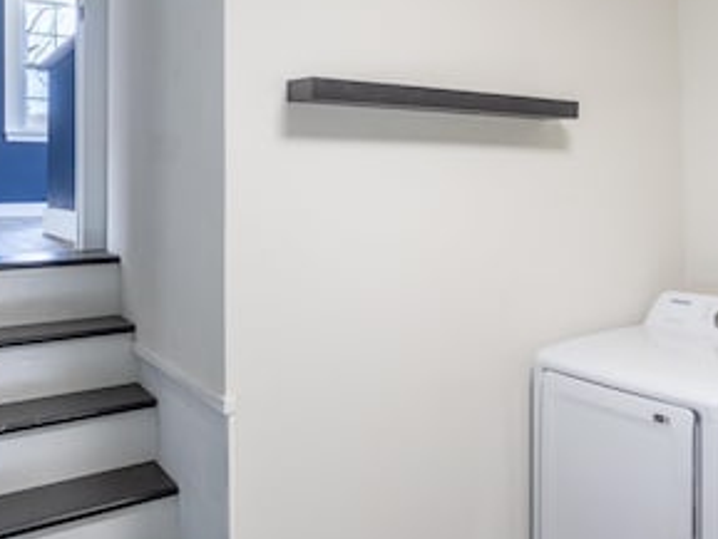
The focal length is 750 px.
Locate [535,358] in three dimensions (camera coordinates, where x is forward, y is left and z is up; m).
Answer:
(2.30, -0.55, -0.27)

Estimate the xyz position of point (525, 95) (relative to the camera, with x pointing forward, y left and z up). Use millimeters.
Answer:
(2215, -513, 537)

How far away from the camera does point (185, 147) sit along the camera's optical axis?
7.01ft

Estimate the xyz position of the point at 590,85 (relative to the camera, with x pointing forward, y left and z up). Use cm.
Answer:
(236, -77, 61)

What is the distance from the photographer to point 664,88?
8.33 feet

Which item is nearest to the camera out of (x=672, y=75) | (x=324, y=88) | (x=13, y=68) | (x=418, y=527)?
(x=324, y=88)

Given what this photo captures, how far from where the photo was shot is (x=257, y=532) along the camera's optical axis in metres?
1.94

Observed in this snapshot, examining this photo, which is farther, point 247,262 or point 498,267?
point 498,267

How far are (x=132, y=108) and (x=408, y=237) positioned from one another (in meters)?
1.18

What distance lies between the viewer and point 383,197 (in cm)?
202

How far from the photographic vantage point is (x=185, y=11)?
209 centimetres

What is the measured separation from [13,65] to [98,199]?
3.71m

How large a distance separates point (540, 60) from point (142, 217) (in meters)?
1.39

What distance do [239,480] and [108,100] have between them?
1.88m

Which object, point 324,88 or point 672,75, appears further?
point 672,75

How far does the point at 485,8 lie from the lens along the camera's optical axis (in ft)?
6.99

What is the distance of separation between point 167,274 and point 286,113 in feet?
2.38

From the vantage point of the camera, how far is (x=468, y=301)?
2182 millimetres

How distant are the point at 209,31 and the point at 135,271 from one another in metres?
1.10

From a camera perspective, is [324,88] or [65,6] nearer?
[324,88]

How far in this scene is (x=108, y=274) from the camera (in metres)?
2.94

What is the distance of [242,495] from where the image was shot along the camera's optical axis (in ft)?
6.28

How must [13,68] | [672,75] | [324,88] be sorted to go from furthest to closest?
[13,68] > [672,75] > [324,88]
